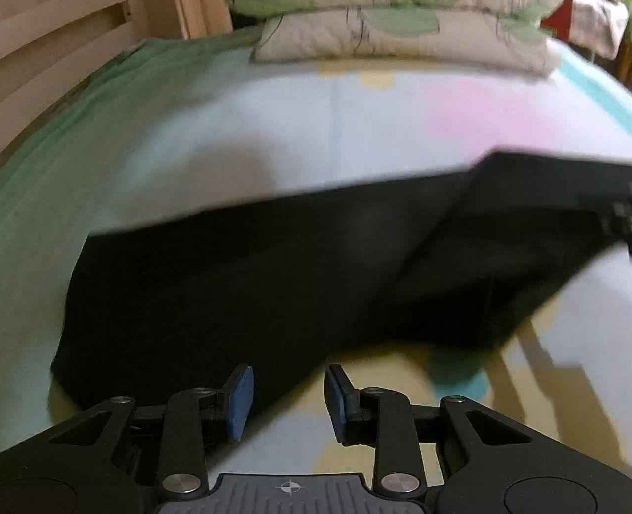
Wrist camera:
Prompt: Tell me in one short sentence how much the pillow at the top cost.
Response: I can't tell its price from the photo.

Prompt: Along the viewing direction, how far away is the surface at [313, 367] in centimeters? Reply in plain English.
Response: Approximately 21.0 centimetres.

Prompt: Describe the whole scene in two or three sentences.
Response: A black piece of fabric is spread over a bed with a pastel-patterned sheet, and its right end seems to be held up by something dark at the edge of the view. Patterned pillows lie at the far end, and a wooden rail runs along the upper left. The two dark jaws of a gripper are in the foreground.

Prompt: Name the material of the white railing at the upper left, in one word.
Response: Brown.

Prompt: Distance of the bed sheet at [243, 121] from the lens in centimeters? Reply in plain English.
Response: Around 44.8 centimetres.

